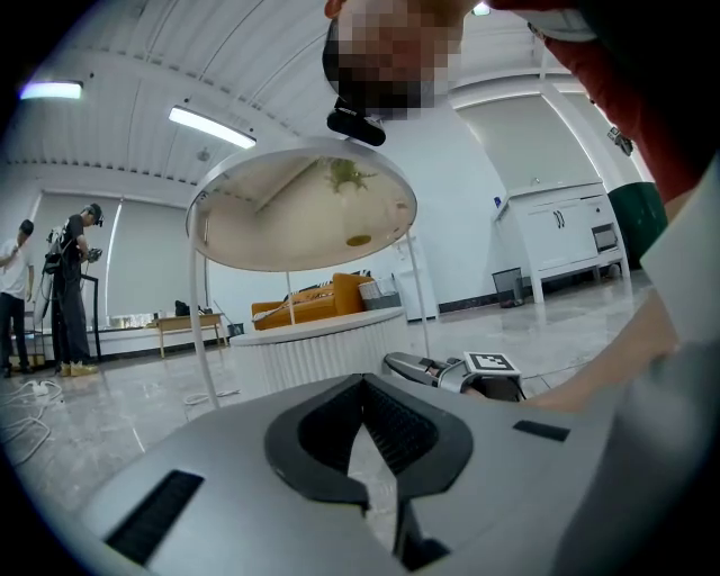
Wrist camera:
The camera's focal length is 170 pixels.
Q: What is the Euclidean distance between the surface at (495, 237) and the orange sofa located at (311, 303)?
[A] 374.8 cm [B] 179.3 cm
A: [B] 179.3 cm
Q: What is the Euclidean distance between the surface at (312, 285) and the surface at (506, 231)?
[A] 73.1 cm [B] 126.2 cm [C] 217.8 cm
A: [C] 217.8 cm
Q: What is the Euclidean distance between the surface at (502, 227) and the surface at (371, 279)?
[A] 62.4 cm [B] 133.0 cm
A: [B] 133.0 cm
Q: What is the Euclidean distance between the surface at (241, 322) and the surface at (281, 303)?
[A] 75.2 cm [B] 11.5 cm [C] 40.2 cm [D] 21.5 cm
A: [A] 75.2 cm
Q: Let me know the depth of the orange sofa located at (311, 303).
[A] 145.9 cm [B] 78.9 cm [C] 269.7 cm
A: [A] 145.9 cm
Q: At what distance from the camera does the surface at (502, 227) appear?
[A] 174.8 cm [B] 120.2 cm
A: [B] 120.2 cm
